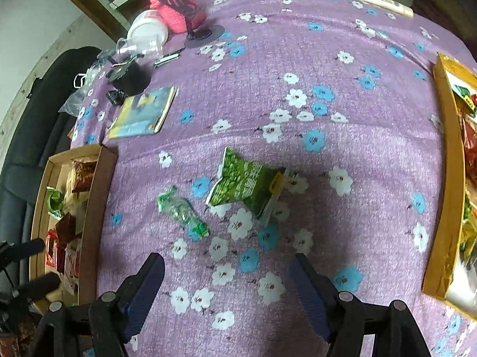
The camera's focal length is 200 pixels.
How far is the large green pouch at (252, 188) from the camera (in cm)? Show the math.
Actual span: about 4.6 cm
Endpoints: (220, 177), (271, 196)
Span in pixels = sqrt((271 - 220)^2 + (196 - 177)^2) = 54 px
Depth = focal length * actual span / span in pixels = 200 * 4.6 / 54 = 17.0 cm
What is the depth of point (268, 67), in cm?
21.4
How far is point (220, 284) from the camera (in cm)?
17.1
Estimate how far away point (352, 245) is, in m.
0.142
